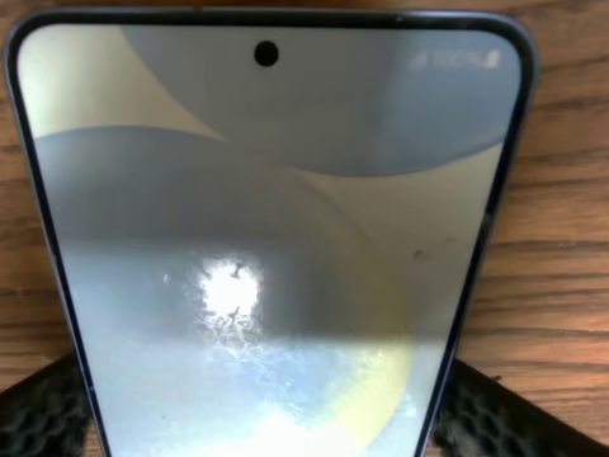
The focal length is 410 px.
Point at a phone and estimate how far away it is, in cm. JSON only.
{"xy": [270, 146], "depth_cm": 6.3}
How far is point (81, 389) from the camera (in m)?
0.09
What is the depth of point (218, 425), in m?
0.09
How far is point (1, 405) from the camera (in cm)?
6.8
